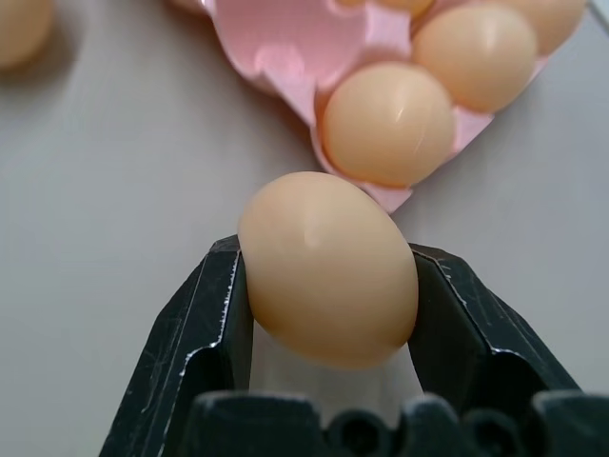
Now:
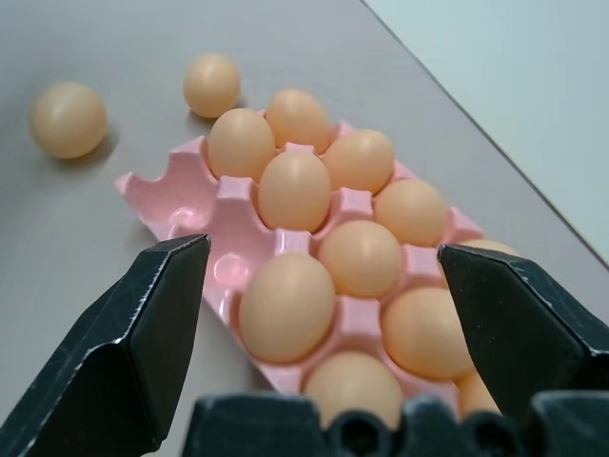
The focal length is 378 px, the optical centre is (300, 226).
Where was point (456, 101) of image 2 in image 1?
out of view
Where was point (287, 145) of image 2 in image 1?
out of view
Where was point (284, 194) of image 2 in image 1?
out of view
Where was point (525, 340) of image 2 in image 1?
on the gripper
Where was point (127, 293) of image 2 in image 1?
on the gripper
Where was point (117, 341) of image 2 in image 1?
on the gripper
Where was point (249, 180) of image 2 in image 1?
out of view
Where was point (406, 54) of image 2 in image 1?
out of view
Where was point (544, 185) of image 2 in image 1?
out of view
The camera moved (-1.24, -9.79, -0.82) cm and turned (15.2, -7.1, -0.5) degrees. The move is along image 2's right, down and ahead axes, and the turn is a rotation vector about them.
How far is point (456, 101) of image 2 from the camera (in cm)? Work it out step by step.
In image 1: out of view, so can't triangulate
Depth by eye ≈ 31.5 cm
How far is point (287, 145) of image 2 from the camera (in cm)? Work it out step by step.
In image 1: out of view, so can't triangulate
Depth by eye ≈ 22.2 cm
